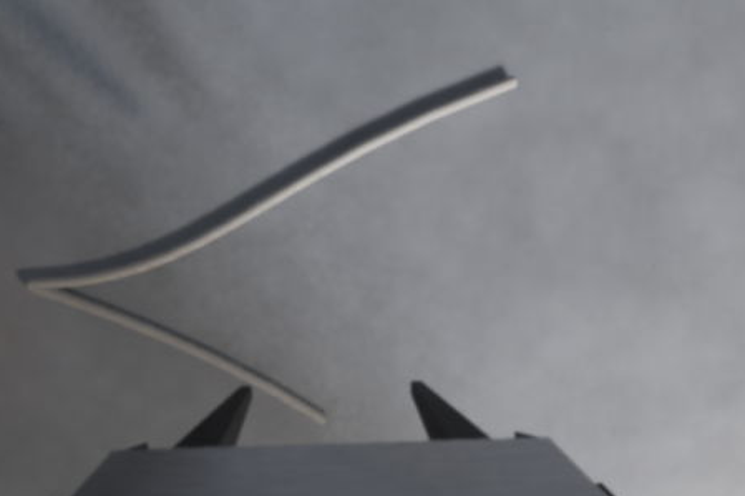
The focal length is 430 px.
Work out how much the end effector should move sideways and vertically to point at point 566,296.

14.6 cm to the right and 1.8 cm up

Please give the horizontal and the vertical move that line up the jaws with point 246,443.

5.3 cm to the left and 7.5 cm down

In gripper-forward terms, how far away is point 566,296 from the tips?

9.8 cm

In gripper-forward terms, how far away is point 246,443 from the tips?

9.3 cm

